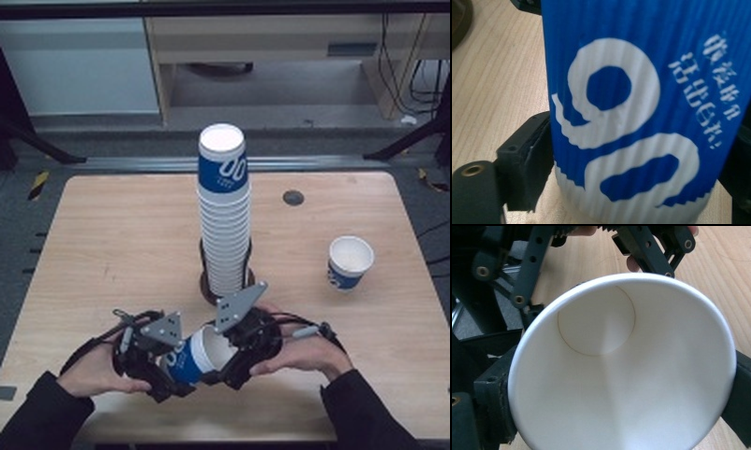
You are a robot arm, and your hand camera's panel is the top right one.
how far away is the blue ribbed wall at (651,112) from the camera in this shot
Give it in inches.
Around 1.9 in.
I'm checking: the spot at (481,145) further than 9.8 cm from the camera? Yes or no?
yes
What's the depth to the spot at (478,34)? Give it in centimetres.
About 16.7 cm.
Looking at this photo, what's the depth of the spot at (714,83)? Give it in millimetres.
47 mm, roughly.
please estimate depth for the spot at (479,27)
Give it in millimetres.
Its depth is about 169 mm.
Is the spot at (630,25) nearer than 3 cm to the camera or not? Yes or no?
no
